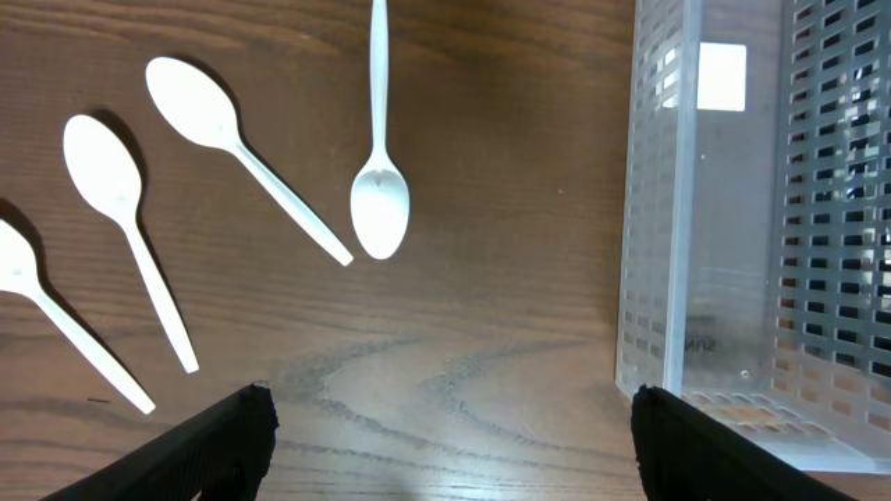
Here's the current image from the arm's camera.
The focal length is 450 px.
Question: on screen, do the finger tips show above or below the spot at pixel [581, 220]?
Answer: below

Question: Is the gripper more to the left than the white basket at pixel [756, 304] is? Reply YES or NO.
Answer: YES

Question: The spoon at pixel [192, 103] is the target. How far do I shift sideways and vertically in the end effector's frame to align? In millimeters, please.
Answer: left by 161 mm, up by 32 mm

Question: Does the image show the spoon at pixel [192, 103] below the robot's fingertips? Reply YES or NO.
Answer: NO

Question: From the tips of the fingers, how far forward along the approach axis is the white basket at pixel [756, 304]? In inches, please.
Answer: about 7.5 in

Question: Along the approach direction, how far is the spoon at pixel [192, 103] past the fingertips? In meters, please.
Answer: about 0.223 m

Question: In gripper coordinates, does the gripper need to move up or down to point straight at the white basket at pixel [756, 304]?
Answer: down

